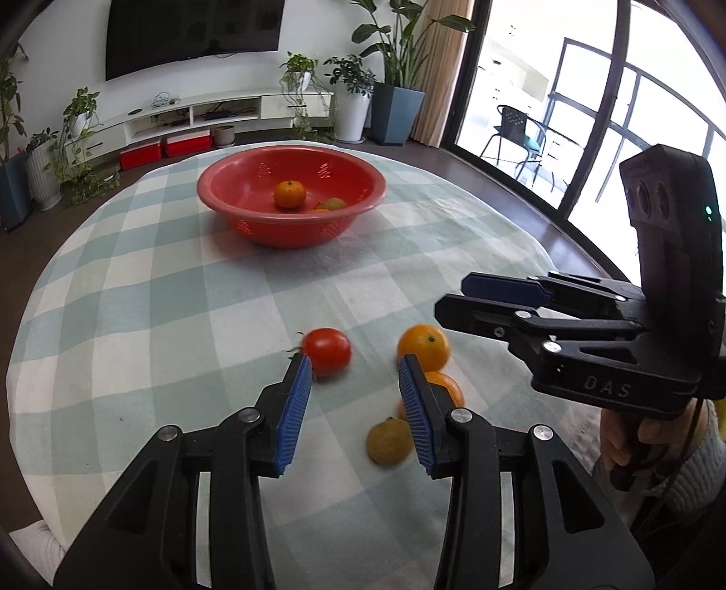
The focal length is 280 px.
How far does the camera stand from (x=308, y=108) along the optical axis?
1680 mm

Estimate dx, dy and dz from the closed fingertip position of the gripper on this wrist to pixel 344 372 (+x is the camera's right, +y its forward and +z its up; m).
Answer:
(-0.007, 0.051, -0.020)

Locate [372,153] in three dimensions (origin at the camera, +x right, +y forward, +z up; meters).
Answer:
(0.136, 1.961, 1.053)

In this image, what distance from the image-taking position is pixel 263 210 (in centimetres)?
30.7

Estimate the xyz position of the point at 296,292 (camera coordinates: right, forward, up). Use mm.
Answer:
(-47, 225, -2)

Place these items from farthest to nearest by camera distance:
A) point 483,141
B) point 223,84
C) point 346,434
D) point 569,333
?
1. point 483,141
2. point 223,84
3. point 346,434
4. point 569,333

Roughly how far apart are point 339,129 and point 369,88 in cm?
41.6

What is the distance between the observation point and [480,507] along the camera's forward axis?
0.138ft

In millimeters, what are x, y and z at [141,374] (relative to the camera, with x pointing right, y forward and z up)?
(-148, 146, -58)

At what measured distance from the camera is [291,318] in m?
0.207

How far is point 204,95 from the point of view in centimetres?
147.8

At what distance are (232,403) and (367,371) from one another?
0.093 meters

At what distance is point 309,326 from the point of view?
20.4 centimetres

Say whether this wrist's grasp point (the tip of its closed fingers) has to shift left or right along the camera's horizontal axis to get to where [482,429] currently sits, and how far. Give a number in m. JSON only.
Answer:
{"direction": "right", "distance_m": 0.037}

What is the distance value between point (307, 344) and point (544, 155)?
133.01 inches

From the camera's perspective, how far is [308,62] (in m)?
1.463

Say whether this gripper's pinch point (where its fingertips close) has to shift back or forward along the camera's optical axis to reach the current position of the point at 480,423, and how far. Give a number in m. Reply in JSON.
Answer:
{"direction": "back", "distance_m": 0.060}

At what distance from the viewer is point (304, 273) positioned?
241mm

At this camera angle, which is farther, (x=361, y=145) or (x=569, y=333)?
(x=361, y=145)

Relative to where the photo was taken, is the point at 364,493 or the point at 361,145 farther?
the point at 361,145

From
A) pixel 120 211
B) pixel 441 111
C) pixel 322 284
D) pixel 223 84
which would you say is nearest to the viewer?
pixel 322 284

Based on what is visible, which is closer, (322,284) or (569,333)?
(569,333)

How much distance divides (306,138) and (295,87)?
402 millimetres

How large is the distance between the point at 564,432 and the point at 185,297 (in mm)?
329

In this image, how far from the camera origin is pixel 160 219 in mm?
270

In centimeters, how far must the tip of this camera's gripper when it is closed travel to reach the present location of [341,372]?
5.5

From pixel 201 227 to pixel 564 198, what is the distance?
226.6 cm
